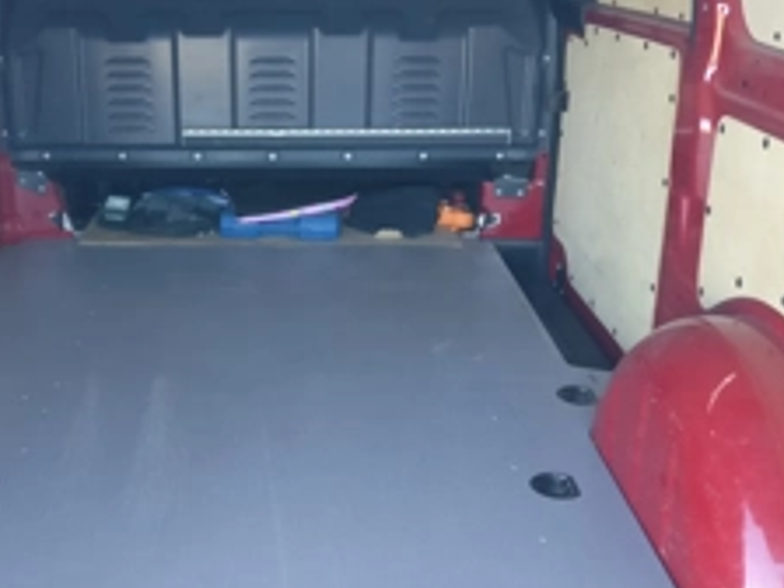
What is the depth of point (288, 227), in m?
3.494
